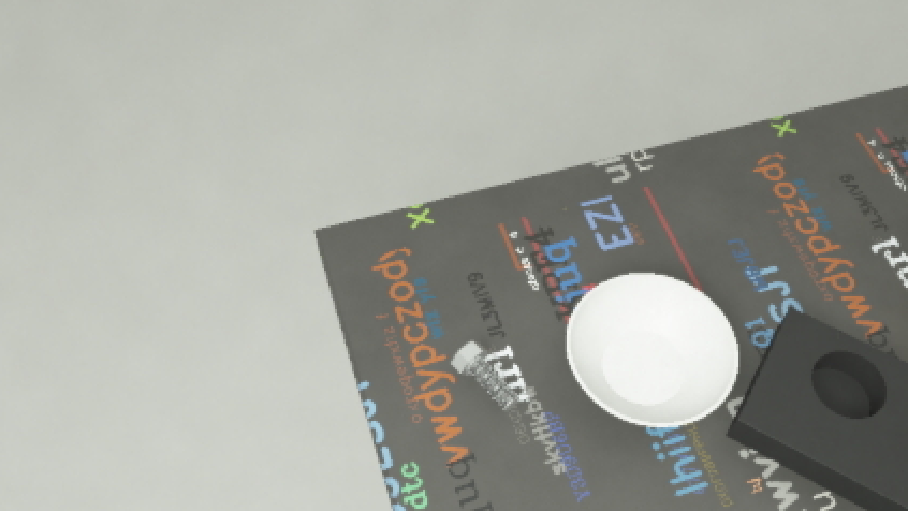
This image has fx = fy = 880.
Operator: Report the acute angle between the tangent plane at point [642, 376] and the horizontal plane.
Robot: 0°
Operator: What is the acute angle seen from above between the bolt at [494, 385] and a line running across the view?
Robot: 51°
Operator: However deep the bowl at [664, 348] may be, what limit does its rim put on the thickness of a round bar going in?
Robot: 3 inches
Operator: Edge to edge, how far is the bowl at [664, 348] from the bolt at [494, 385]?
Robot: 1 inch
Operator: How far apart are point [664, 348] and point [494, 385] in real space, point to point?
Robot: 4 inches
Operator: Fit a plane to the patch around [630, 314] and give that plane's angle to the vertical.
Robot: 47°
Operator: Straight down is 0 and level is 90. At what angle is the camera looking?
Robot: 33°
